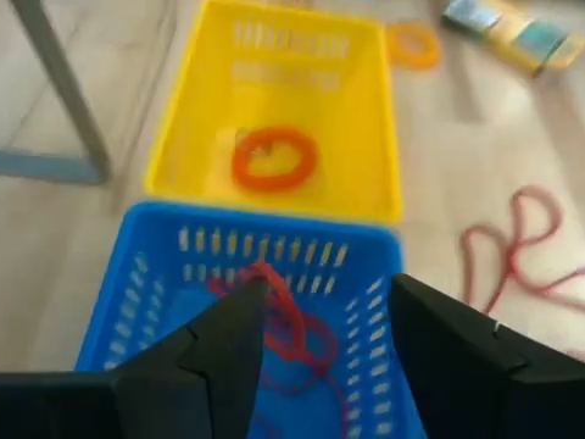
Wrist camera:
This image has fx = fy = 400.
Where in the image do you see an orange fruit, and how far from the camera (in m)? no orange fruit in this image
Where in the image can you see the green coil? can't see any green coil
